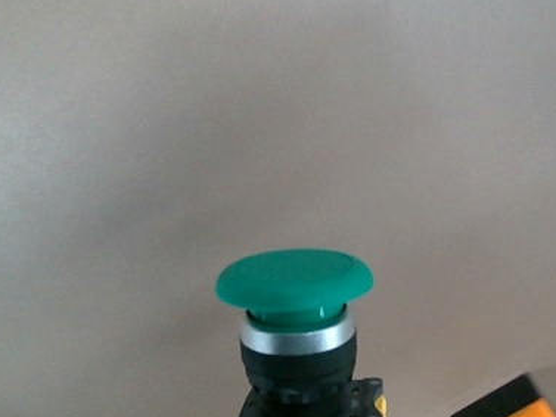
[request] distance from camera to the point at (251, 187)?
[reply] It's 0.371 metres away.
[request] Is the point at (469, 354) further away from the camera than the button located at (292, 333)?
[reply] yes
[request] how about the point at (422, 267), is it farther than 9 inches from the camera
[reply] yes
